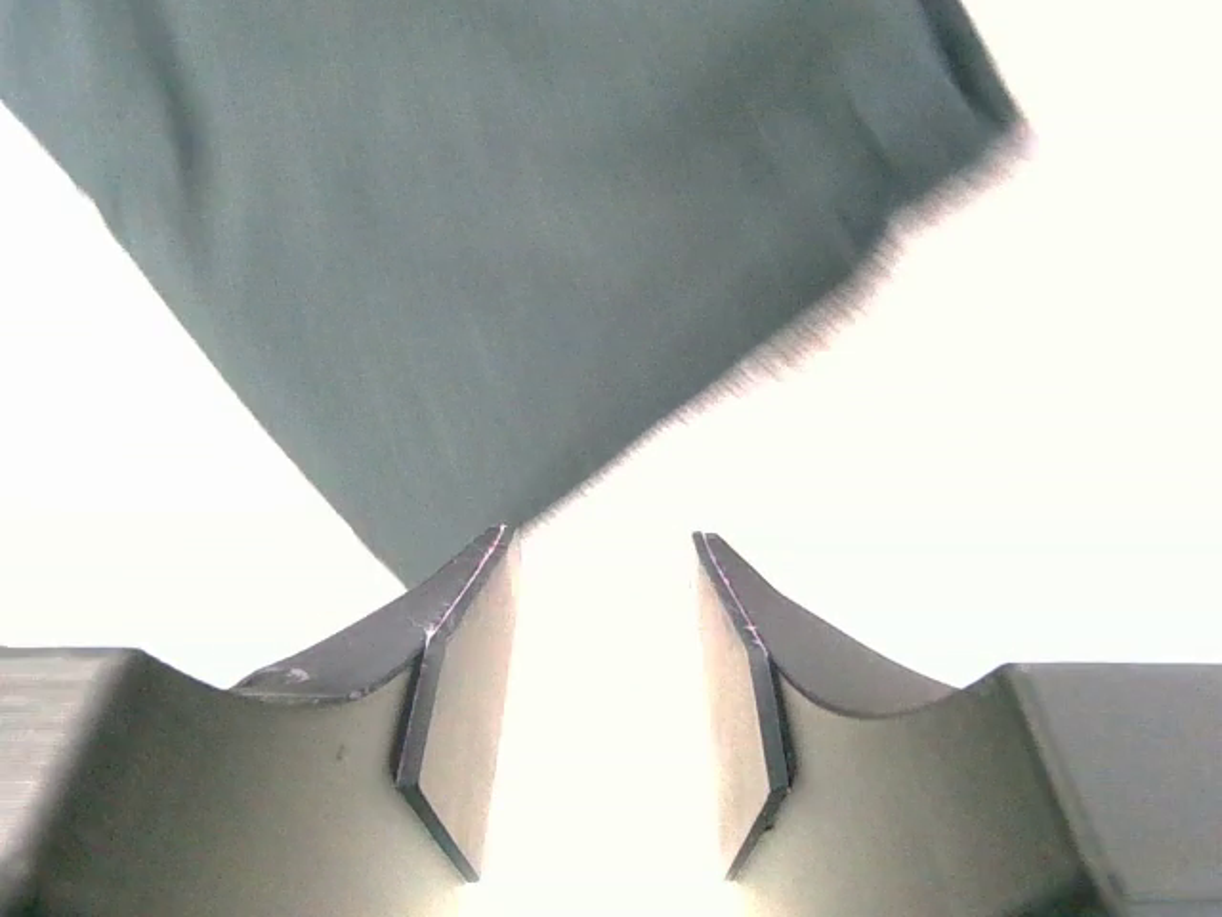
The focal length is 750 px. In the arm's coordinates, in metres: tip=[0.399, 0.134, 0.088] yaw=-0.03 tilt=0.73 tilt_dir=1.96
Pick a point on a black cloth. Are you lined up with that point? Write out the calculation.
Black cloth: at (464, 237)
Where the gripper would land if lowered vertically: (688, 470)
Offset right in the image ~ -0.068 m
Offset up in the image ~ 0.065 m
Image right, in the arm's axes = (cos(yaw), sin(yaw)) = (cos(-0.03), sin(-0.03)) = (1.000, -0.030)
Image up, in the arm's axes = (-sin(yaw), cos(yaw)) = (0.030, 1.000)
Move = offset right * image right + offset up * image up = -0.068 * (1.000, -0.030) + 0.065 * (0.030, 1.000) = (-0.066, 0.067) m
New position = tip + move = (0.399, 0.134) + (-0.066, 0.067) = (0.333, 0.201) m
Length of the move = sqrt((-0.066)**2 + 0.067**2) = 0.094 m
Lined up (within 0.02 m)? 0.094 >= 0.02, so no
